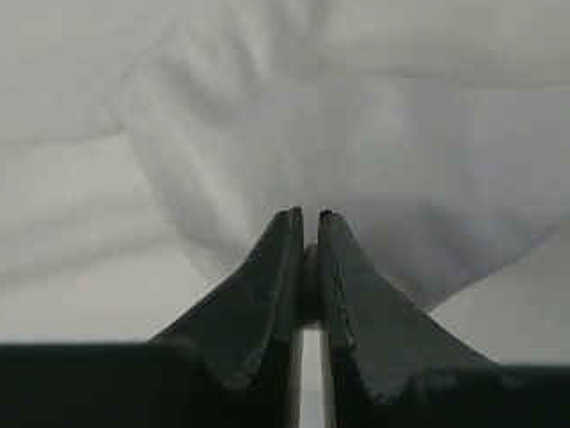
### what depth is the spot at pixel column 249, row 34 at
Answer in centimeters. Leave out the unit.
19.5

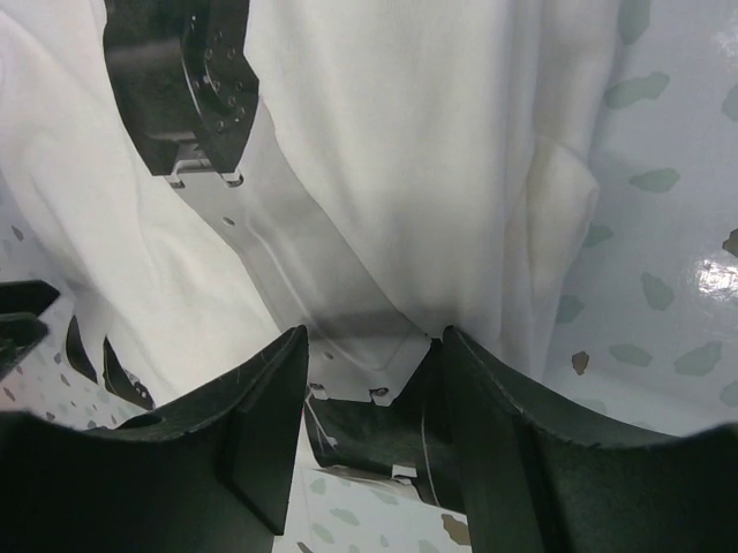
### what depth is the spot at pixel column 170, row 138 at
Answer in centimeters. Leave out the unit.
14.1

